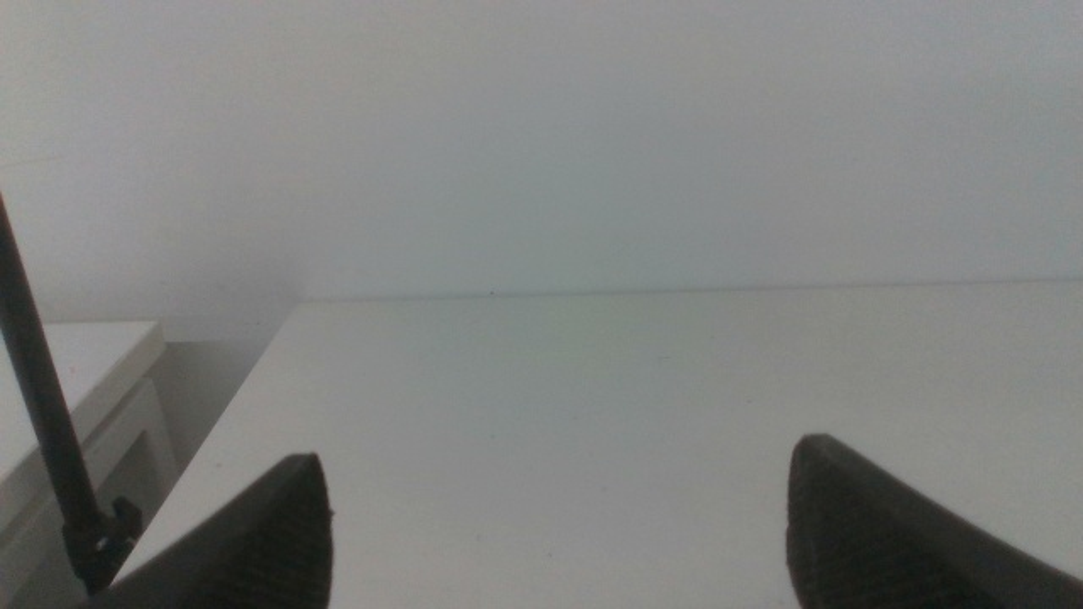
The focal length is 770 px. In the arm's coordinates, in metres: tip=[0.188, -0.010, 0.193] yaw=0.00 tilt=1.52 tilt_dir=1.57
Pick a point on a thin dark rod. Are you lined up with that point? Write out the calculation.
Thin dark rod: pixel (43, 398)
Spot straight below the gripper: below the picture
Gap right in the picture ~ -0.287 m
Gap up in the picture ~ 0.282 m
Picture right, in the arm's axes = (cos(yaw), sin(yaw)) = (cos(0.00), sin(0.00)) = (1.000, 0.000)
Picture up, in the arm's axes = (-sin(yaw), cos(yaw)) = (0.000, 1.000)
Move = gap right * picture right + gap up * picture up = -0.287 * (1.000, 0.000) + 0.282 * (0.000, 1.000) = (-0.287, 0.282) m
Target = tip + move = (0.188, -0.010) + (-0.287, 0.282) = (-0.099, 0.272) m
Length of the move = sqrt((-0.287)**2 + 0.282**2) = 0.402 m
Lined up (within 0.02 m)? 0.402 >= 0.02, so no
